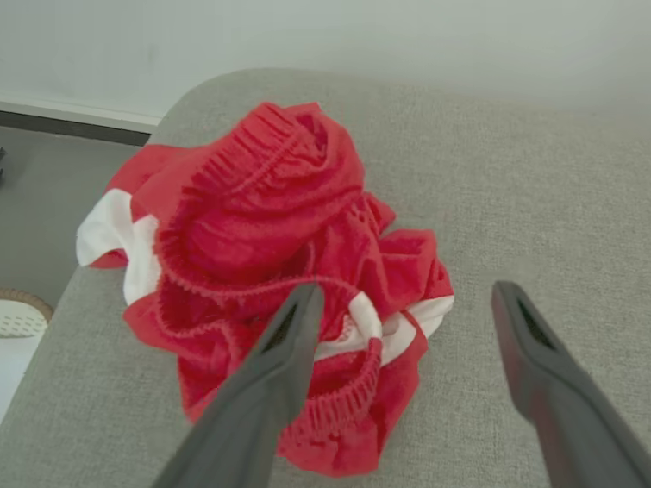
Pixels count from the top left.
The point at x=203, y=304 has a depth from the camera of 0.184 m.
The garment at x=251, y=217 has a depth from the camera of 0.163 m.
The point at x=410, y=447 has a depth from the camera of 0.188 m.
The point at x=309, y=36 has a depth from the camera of 0.511 m.
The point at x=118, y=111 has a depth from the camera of 0.726 m.
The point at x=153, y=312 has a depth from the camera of 0.198 m.
